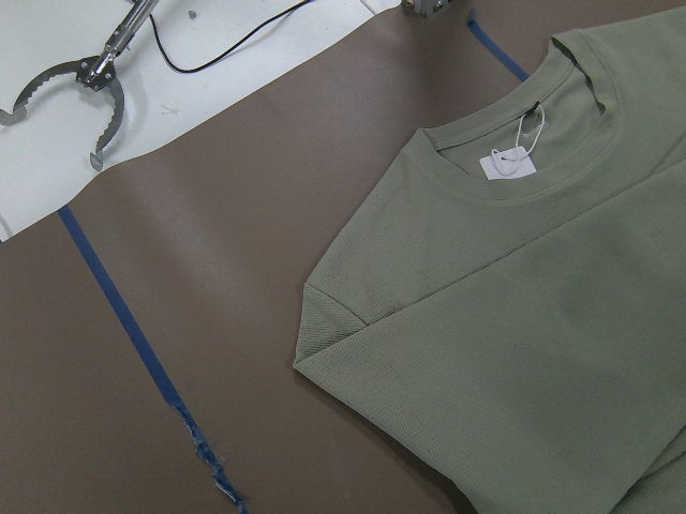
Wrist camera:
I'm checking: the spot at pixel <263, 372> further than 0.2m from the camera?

yes

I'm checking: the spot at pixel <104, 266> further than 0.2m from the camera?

yes

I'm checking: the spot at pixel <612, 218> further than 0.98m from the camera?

no

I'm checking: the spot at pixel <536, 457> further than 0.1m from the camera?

yes

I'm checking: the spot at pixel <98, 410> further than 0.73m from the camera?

no

